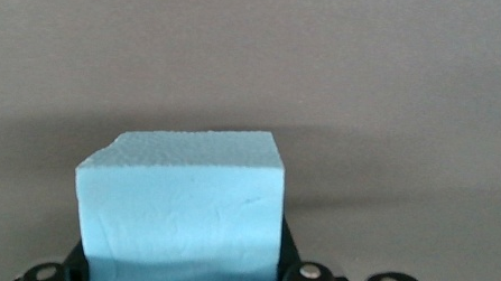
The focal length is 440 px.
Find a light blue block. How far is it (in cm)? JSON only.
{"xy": [181, 207], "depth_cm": 11.4}
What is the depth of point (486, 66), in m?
0.20
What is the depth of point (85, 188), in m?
0.11
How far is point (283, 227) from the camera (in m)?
0.14
